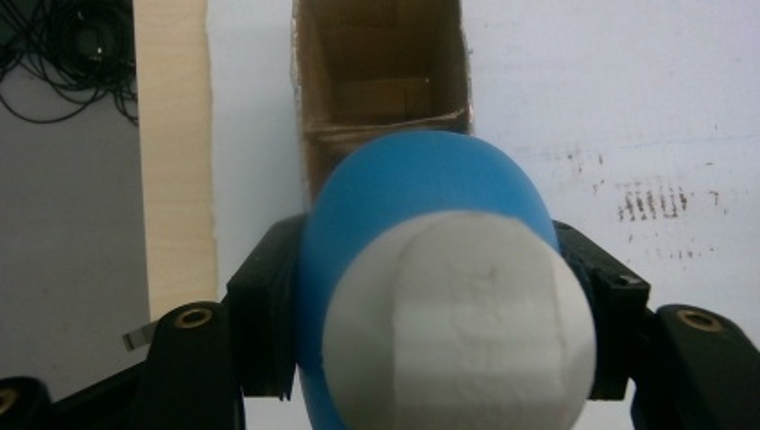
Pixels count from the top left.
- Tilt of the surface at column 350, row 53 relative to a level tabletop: 89°
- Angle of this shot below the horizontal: 87°
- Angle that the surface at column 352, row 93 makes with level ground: 5°
